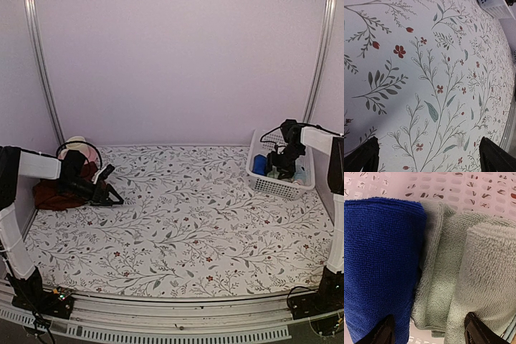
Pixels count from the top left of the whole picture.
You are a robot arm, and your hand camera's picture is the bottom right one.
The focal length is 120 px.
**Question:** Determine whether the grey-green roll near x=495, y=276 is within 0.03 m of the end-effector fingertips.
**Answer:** No

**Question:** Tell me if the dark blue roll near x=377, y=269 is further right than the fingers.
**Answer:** No

